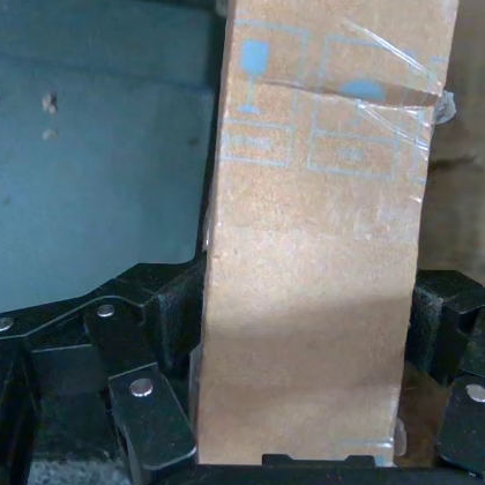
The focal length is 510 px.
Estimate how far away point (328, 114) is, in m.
0.118
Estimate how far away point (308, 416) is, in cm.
12.8
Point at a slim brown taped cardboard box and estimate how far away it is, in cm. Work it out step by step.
Position in the image: (344, 8)
Opposite edges: (212, 194), (419, 212)
Size in the image = sqrt((419 - 212)^2 + (212 - 194)^2) = 208 px
Real size ≈ 5.1 cm
Distance = focal length * real size / size in the image = 510 * 5.1 / 208 = 12.5 cm
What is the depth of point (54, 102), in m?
0.297
